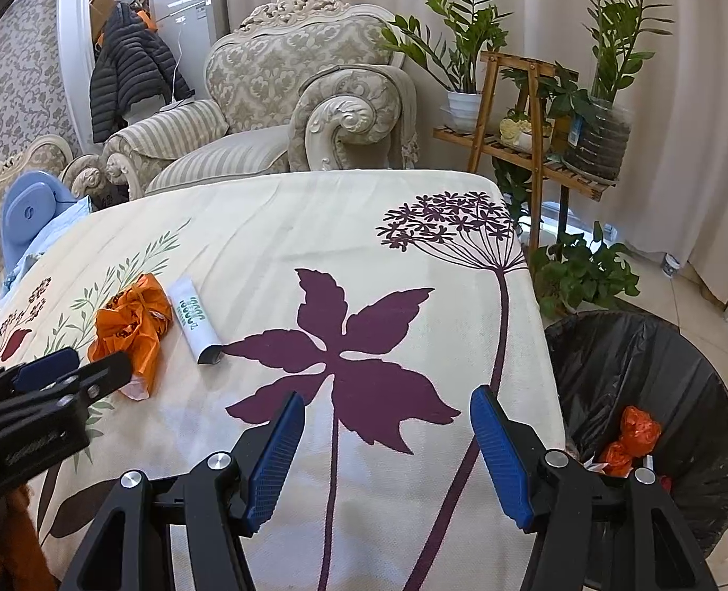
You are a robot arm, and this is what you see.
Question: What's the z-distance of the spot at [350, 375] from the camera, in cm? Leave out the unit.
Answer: 15.9

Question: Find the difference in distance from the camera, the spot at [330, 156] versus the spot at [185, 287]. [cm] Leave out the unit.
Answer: 65.8

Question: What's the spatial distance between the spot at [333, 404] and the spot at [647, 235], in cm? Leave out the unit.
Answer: 161.4

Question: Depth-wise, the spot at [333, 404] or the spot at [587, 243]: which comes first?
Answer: spot at [333, 404]

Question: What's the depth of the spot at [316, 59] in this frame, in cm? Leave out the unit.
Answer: 118.7

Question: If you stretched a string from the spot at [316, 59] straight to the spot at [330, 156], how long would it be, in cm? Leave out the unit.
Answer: 75.7

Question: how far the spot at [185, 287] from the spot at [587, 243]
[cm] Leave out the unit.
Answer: 104.1

